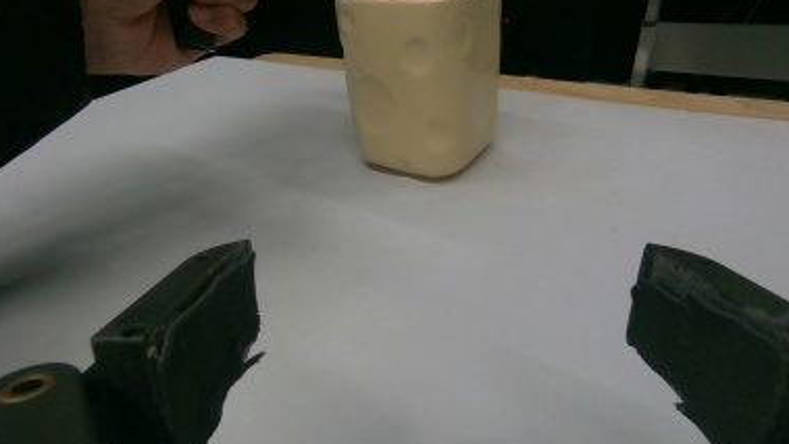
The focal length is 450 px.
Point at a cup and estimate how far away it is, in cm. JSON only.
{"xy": [421, 42], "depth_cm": 24.5}
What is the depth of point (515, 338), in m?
0.19
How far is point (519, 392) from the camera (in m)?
0.17
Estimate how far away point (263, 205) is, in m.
0.30
